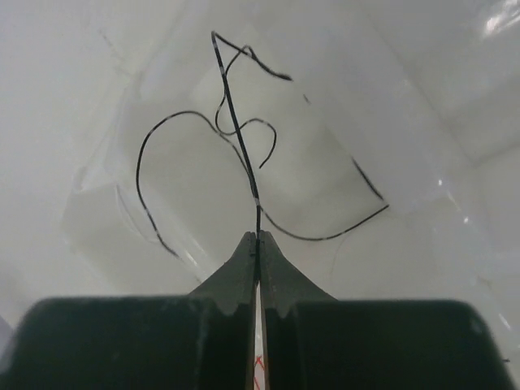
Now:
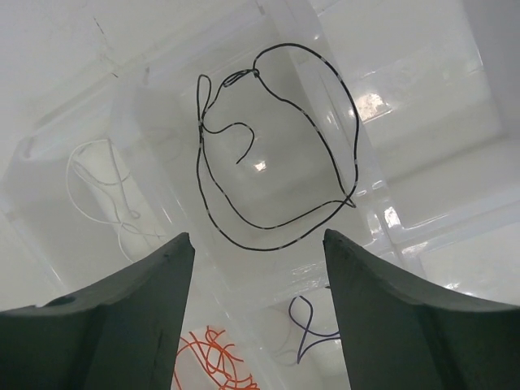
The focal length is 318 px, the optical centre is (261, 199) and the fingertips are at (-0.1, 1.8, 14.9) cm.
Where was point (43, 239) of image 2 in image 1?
[102, 267]
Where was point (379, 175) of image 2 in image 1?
[434, 175]
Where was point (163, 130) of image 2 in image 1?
[174, 143]
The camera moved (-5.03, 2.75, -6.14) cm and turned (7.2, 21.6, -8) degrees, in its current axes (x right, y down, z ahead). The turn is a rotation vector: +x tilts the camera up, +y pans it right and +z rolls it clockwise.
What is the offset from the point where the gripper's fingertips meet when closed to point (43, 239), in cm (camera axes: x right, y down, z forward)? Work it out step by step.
Match in image 1: (102, 267)
Lens distortion: small
Corrected for the turn = (102, 267) rotated by (-7.2, -21.6, 8) degrees = (-123, 300)
Parallax in x = -123 − 43 = -166 px
Pixels from centre = -123 − 261 = -384 px
Depth = (focal length × move right − pixels from centre × move ahead) ÷ parallax = (318 × (-5.03) − (-384) × (-6.14)) ÷ (-166) = (-1599.54 − 2357.76) ÷ (-166) = -3957.3 ÷ (-166) = 23.8 cm
Right of the camera ≈ -16.5 cm
Down from the camera ≈ 3.0 cm
From the fingertips = (right, down, depth) − fingertips = (-16.5, 3.0, 23.8) − (-0.1, 1.8, 14.9) = (-16.4, 1.2, 8.9) cm
If I closed now, would that point be between the fingertips? no
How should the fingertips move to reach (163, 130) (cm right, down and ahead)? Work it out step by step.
Match in image 1: (174, 143)
Lens distortion: small
Corrected for the turn = (174, 143) rotated by (-7.2, -21.6, 8) degrees = (34, 154)
Parallax in x = 34 − 163 = -129 px
Pixels from centre = 34 − 261 = -227 px
Depth = (focal length × move right − pixels from centre × move ahead) ÷ parallax = (318 × (-5.03) − (-227) × (-6.14)) ÷ (-129) = (-1599.54 − 1393.78) ÷ (-129) = -2993.32 ÷ (-129) = 23.2 cm
Right of the camera = (x − centre x) × depth ÷ focal length = (163 − 261) × 23.2 ÷ 318 = -7.1 cm
Down from the camera = (y − centre y) × depth ÷ focal length = (130 − 199) × 23.2 ÷ 318 = -5.0 cm
From the fingertips = (right, down, depth) − fingertips = (-7.1, -5.0, 23.2) − (-0.1, 1.8, 14.9) = (-7.0, -6.8, 8.3) cm
If I closed now, would that point be between the fingertips? no
